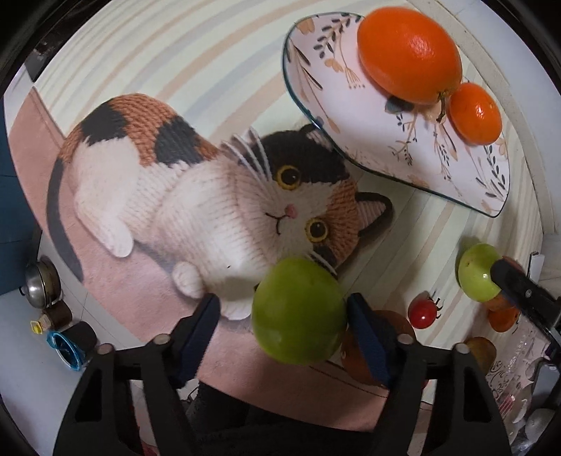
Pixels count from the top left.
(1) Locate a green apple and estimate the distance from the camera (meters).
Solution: (300, 312), 0.10 m
